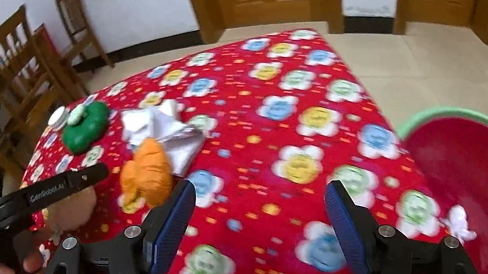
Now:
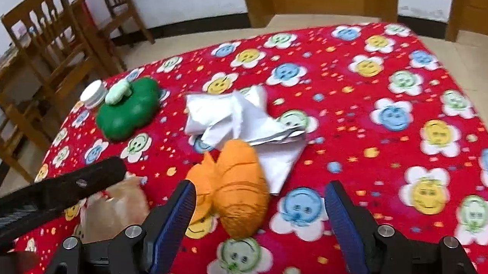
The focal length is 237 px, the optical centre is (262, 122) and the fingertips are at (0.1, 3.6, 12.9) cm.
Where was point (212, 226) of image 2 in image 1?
[142, 204]
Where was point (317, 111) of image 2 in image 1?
[217, 112]
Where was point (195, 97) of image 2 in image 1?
[128, 113]
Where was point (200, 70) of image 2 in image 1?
[138, 91]
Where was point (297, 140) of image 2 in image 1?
[194, 135]
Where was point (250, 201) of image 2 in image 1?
[156, 178]
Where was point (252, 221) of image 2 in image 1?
[160, 193]
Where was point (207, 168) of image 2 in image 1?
[133, 161]
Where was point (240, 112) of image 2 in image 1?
[150, 119]
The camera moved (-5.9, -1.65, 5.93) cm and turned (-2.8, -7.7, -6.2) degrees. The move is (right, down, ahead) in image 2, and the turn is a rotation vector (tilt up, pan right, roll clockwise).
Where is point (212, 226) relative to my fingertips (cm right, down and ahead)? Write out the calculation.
In image 1: (142, 204)
Lens distortion: significant, but it mostly cancels in the depth
With the camera's turn undone = (142, 204) rotated by (2.8, 7.7, 6.2) degrees = (174, 176)
Shift in y = 176 - 226 = -50 px
Pixels from centre = 176 - 122 = 54 px
Depth = (focal length × move down - pixels from centre × move ahead) / shift = (237 × (-1.65) - 54 × 5.93) / (-50) = (-391.05 - 320.22) / (-50) = -711.27 / (-50) = 14.2 cm
Right of the camera ≈ -3.2 cm
Down from the camera ≈ 6.9 cm
Offset = (right, down, depth) - fingertips = (-3.2, 6.9, 14.2) - (0.1, 3.6, 12.9) = (-3.3, 3.3, 1.3) cm
Between the fingers? no
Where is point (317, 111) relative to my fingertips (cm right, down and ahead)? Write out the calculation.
In image 1: (217, 112)
Lens distortion: small
With the camera's turn undone = (217, 112) rotated by (2.8, 7.7, 6.2) degrees = (251, 98)
Shift in x = 251 - 317 = -66 px
Pixels from centre = 251 - 262 = -11 px
Depth = (focal length × move right - pixels from centre × move ahead) / shift = (237 × (-5.9) - (-11) × 5.93) / (-66) = (-1398.3 - (-65.23)) / (-66) = -1333.07 / (-66) = 20.2 cm
Right of the camera = (x - centre x) × depth / focal length = (317 - 262) × 20.2 / 237 = 4.7 cm
Down from the camera = (y - centre y) × depth / focal length = (111 - 122) × 20.2 / 237 = -0.9 cm
Offset = (right, down, depth) - fingertips = (4.7, -0.9, 20.2) - (0.1, 3.6, 12.9) = (4.6, -4.5, 7.3) cm
Between the fingers? no
